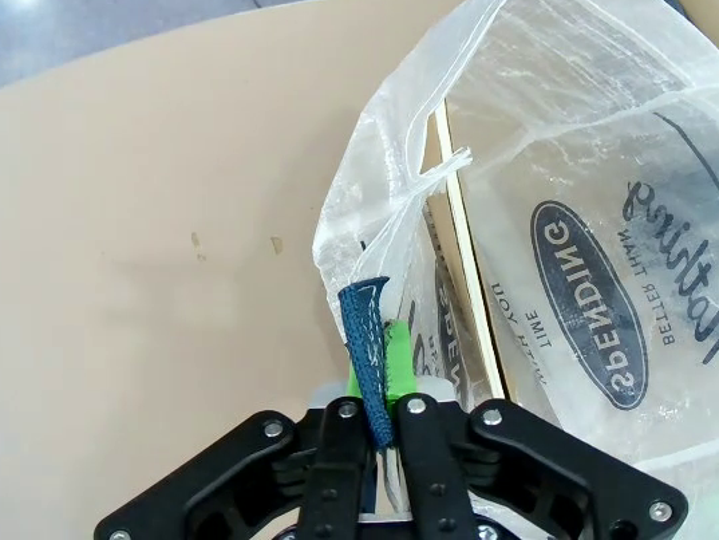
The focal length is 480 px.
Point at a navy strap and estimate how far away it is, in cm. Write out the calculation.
Pixel: (359, 298)
Edge pixels: (363, 282), (368, 417)
Size in the image = sqrt((368 - 363)^2 + (417 - 282)^2) = 135 px
Actual size ≈ 3.4 cm
Depth = focal length * actual size / size in the image = 480 * 3.4 / 135 = 12.1 cm
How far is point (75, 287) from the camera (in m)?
0.29
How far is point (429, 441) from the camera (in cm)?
9.9
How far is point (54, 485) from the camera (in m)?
0.26
